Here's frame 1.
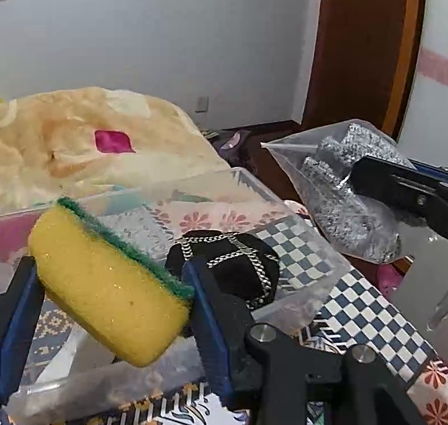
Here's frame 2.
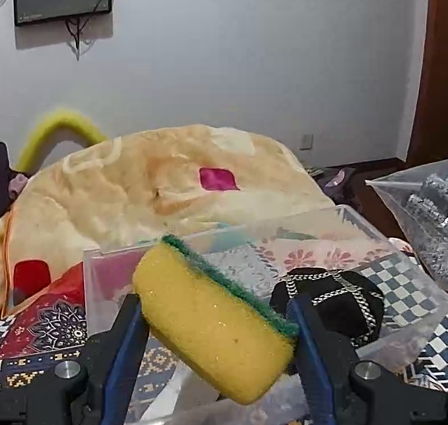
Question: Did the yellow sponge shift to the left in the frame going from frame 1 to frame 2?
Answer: No

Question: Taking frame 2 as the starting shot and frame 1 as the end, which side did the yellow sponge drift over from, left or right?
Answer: Right

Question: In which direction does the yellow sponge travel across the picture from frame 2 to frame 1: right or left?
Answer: Left

